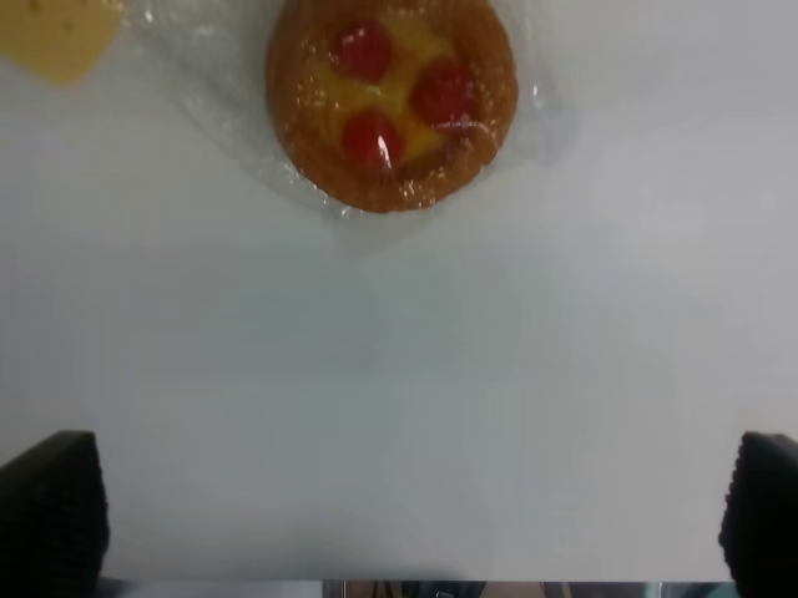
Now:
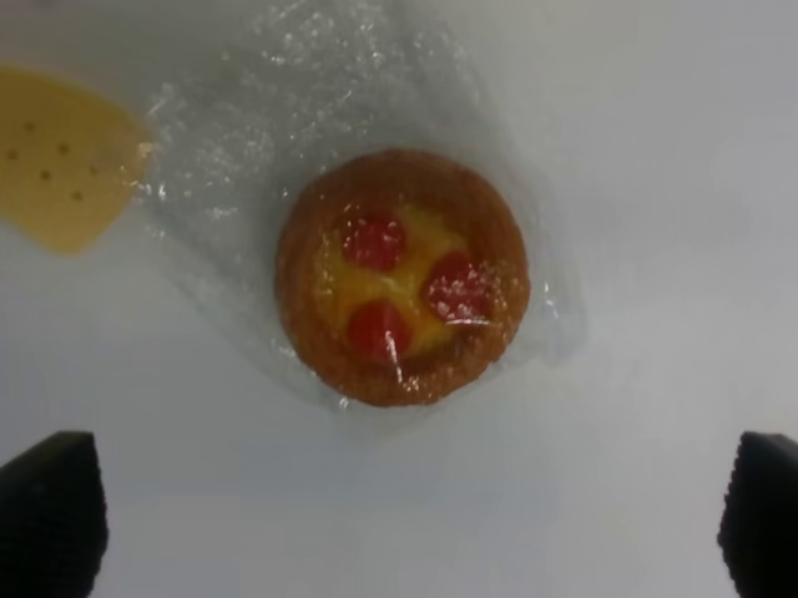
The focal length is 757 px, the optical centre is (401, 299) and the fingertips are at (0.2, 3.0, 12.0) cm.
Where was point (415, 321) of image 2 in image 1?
[406, 128]
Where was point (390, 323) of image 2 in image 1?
[382, 131]
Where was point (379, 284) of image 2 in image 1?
[368, 93]
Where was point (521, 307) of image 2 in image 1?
[510, 109]
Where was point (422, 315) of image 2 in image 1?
[412, 122]
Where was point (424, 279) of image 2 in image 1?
[412, 86]
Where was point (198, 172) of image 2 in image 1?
out of view
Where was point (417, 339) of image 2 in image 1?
[409, 146]
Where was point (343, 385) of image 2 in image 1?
[341, 194]
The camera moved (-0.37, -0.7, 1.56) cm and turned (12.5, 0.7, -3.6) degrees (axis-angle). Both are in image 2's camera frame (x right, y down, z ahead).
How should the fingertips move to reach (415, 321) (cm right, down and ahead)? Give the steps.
In image 1: (406, 128)
Lens distortion: small
With the camera's turn undone = (406, 128) rotated by (-12.5, -0.7, 3.6) degrees = (402, 296)
Disparity in y = 296 - 321 = -25 px
Pixels from centre = 296 - 299 = -3 px
Depth = (focal length · move down - pixels from centre · move ahead) / disparity = (757 · (-0.7) - (-3) · 1.56) / (-25) = (-529.9 - (-4.68)) / (-25) = -525.22 / (-25) = 21.0 cm
Right of the camera = (x - centre x) · depth / focal length = (415 - 401) · 21.0 / 757 = 0.4 cm
Down from the camera = (y - centre y) · depth / focal length = (321 - 299) · 21.0 / 757 = 0.6 cm
Offset = (right, down, depth) - fingertips = (0.4, 0.6, 21.0) - (0.2, 3.0, 12.0) = (0.2, -2.4, 9.0) cm
Between the fingers? no
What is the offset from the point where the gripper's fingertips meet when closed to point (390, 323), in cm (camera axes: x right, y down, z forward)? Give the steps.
In image 1: (382, 131)
Lens distortion: small
With the camera's turn undone = (382, 131) rotated by (-12.5, -0.7, 3.6) degrees = (378, 298)
Disparity in y = 298 - 323 = -25 px
Pixels from centre = 298 - 299 = -1 px
Depth = (focal length · move down - pixels from centre · move ahead) / disparity = (757 · (-0.7) - (-1) · 1.56) / (-25) = (-529.9 - (-1.56)) / (-25) = -528.34 / (-25) = 21.1 cm
Right of the camera = (x - centre x) · depth / focal length = (390 - 401) · 21.1 / 757 = -0.3 cm
Down from the camera = (y - centre y) · depth / focal length = (323 - 299) · 21.1 / 757 = 0.7 cm
Offset = (right, down, depth) - fingertips = (-0.3, 0.7, 21.1) - (0.2, 3.0, 12.0) = (-0.5, -2.3, 9.1) cm
Between the fingers? no
